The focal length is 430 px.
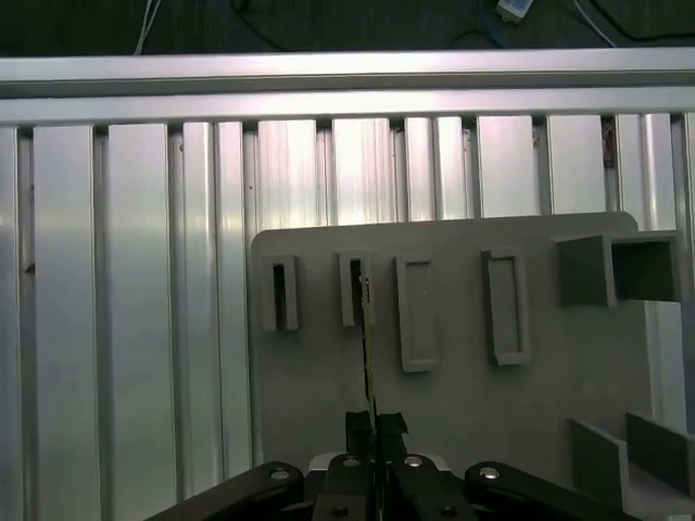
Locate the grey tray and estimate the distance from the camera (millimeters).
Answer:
[456,402], 221 millimeters

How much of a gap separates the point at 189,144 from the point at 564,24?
4.061ft

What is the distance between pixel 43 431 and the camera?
22.0 cm

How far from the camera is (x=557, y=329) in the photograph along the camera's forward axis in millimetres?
225

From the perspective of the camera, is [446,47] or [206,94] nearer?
[206,94]

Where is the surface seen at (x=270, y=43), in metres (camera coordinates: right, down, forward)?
(-0.189, -0.563, 1.079)

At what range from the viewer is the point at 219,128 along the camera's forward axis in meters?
0.23

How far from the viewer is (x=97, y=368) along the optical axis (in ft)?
0.73

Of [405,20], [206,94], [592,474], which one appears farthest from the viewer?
[405,20]

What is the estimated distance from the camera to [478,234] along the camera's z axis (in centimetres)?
22.5

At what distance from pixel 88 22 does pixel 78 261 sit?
3.815 ft

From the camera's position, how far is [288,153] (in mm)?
231

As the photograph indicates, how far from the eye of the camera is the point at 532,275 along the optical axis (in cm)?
22.5

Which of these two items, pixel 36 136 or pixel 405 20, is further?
pixel 405 20

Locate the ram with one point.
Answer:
[369, 342]

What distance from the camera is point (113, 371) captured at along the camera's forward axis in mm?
223

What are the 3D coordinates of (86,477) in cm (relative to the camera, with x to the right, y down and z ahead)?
(-13.4, 10.9, 22.0)

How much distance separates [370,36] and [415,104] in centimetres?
99.0

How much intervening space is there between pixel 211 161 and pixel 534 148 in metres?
0.18
